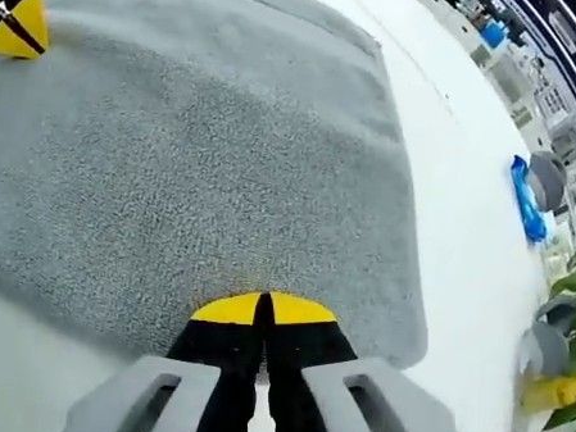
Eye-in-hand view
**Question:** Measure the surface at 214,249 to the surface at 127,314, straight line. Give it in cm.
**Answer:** About 5.1 cm

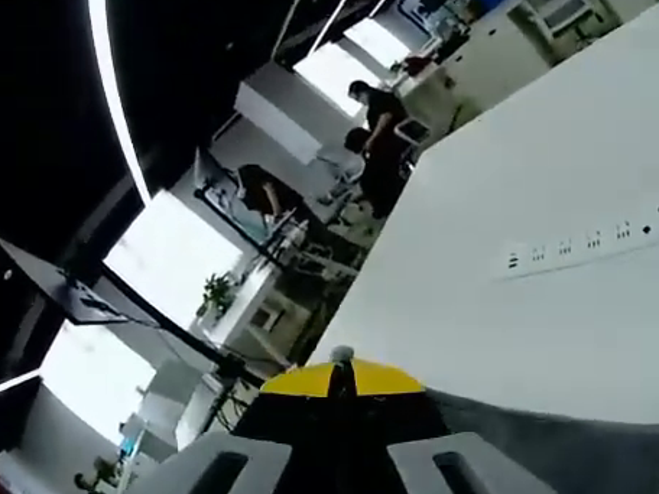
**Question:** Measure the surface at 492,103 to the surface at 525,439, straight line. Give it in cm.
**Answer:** About 264.5 cm

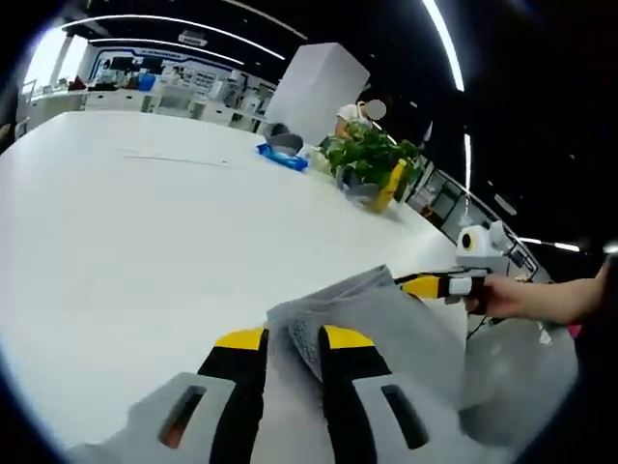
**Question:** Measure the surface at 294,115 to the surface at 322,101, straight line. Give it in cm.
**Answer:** About 55.0 cm

